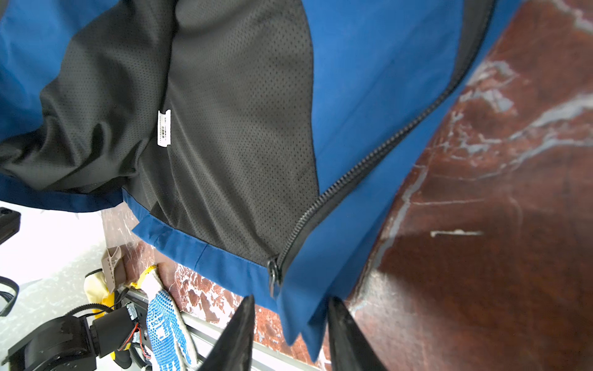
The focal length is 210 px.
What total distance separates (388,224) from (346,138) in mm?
46

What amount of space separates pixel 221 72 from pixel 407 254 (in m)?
0.16

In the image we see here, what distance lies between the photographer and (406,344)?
0.342 ft

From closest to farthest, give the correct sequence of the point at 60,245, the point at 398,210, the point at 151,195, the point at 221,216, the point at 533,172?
the point at 533,172 < the point at 398,210 < the point at 221,216 < the point at 151,195 < the point at 60,245

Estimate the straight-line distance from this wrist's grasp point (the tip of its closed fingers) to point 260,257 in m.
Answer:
0.06

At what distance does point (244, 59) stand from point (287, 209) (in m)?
0.09

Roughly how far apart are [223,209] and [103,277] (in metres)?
0.60

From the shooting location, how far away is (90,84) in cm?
20.1

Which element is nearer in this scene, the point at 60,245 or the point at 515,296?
the point at 515,296

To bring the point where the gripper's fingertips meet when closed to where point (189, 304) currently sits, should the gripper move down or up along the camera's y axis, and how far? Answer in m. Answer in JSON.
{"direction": "down", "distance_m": 0.091}

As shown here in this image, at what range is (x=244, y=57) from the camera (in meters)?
0.13

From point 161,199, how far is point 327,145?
0.22 meters

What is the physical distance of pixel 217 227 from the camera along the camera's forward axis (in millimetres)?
176

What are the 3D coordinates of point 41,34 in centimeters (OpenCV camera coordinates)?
(-21.9, -12.7, 18.5)

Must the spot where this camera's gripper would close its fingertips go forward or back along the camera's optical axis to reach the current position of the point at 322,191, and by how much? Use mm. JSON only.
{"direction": "forward", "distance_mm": 20}

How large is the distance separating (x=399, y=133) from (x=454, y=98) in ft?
0.07

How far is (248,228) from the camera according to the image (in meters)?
0.15

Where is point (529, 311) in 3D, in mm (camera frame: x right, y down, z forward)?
(89, 43, 77)

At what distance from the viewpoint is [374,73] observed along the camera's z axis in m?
0.09

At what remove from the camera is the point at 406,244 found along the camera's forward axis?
102 millimetres

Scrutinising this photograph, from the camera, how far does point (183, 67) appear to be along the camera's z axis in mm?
195

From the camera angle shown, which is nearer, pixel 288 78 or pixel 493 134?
pixel 493 134

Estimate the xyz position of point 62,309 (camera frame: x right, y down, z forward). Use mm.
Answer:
(-607, 304, 557)

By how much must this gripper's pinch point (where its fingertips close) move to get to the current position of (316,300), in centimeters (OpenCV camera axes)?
(1.4, -0.2, 0.1)

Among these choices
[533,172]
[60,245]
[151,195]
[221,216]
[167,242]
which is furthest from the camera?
[60,245]

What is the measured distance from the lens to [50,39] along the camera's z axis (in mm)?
187

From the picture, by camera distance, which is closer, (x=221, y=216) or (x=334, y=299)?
(x=334, y=299)
